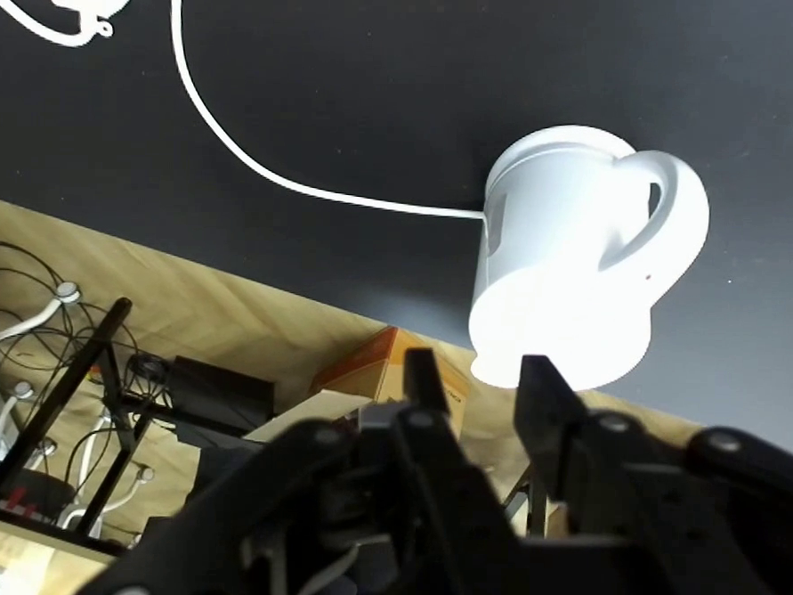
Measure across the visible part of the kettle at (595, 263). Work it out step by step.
Actual span ≈ 14.5 cm
Edge pixels: (479, 249), (684, 274)
Apparent span = √((684 − 479)² + (274 − 249)²) = 207 px
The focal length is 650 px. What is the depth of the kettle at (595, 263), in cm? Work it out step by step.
Depth = focal length × actual span ÷ apparent span = 650 × 14.5 ÷ 207 = 45.5 cm
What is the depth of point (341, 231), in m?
0.682
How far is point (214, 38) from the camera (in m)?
0.563
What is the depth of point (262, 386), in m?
2.332
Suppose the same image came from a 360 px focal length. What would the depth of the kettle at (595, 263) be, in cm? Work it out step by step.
Depth = focal length × actual span ÷ apparent span = 360 × 14.5 ÷ 207 = 25.2 cm
